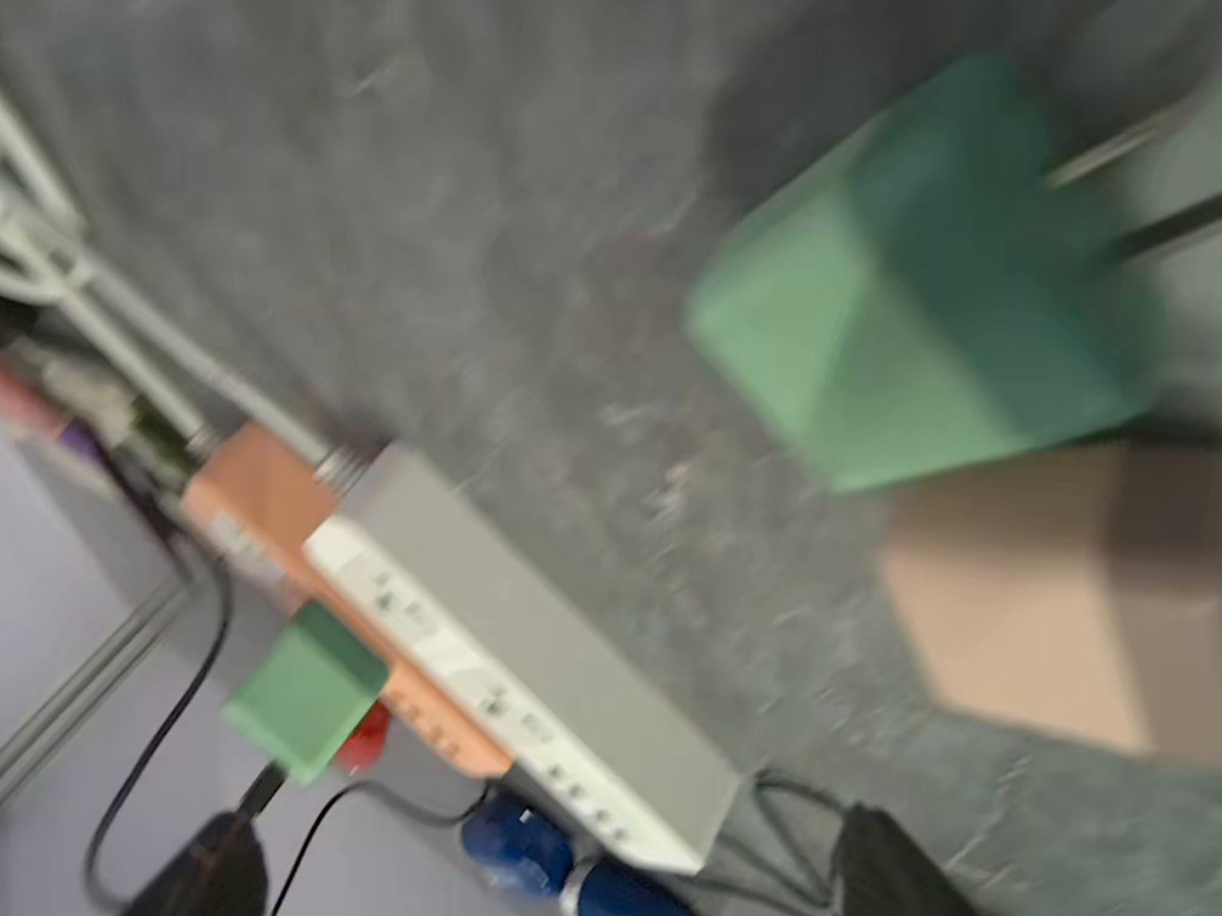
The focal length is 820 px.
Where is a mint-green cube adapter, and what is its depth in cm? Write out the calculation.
Position in the image: (300, 706)
Edge pixels: (264, 660), (354, 728)
Size in pixels = sqrt((354 - 264)^2 + (728 - 660)^2) = 113 px
Physical size ≈ 3.9 cm
Depth = focal length * physical size / size in pixels = 820 * 3.9 / 113 = 28.3 cm
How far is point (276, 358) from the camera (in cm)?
27.1
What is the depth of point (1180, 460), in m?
0.11
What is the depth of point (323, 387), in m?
0.27
